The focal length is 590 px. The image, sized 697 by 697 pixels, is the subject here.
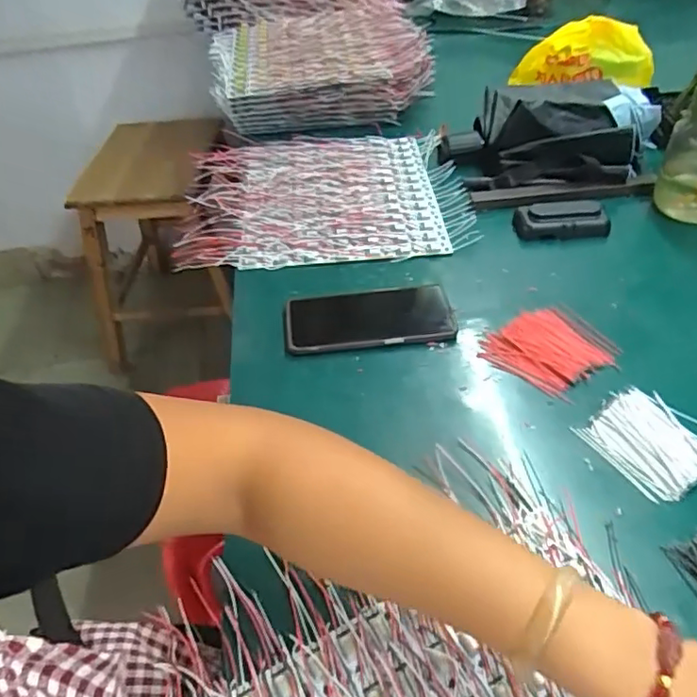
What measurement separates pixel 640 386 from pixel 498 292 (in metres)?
0.167

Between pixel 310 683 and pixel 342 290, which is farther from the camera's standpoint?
pixel 342 290

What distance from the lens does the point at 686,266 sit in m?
0.621

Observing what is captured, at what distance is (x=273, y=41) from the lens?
3.062ft

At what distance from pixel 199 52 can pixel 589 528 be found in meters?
1.206

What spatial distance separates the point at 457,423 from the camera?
1.643ft

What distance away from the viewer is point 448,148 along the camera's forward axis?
2.573ft

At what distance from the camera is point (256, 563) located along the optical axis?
425 mm

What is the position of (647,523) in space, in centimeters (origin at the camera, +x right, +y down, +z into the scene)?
(21.9, 12.8, 43.0)

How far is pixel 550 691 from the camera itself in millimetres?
356

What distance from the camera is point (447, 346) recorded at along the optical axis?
0.566 metres

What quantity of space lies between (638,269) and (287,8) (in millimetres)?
867

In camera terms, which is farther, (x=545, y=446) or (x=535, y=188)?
(x=535, y=188)

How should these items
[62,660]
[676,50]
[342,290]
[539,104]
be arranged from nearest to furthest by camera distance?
[62,660], [342,290], [539,104], [676,50]

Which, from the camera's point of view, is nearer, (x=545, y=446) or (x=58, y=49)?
(x=545, y=446)

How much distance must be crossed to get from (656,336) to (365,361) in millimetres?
281

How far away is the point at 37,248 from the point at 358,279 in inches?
56.59

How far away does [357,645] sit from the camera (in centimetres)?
37.9

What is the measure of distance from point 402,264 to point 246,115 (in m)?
0.407

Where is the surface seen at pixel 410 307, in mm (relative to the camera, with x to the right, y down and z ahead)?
(63, -43, 593)

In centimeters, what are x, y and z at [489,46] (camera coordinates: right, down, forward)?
(28.1, -60.0, 112.9)

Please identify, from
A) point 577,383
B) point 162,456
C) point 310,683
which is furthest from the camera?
point 577,383

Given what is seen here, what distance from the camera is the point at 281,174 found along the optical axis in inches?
31.08
